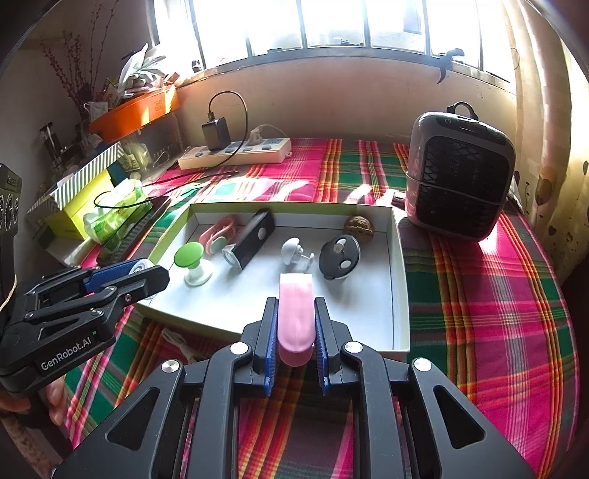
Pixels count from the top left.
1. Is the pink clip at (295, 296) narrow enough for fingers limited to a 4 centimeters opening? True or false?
true
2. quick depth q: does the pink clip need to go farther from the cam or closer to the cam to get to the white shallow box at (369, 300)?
farther
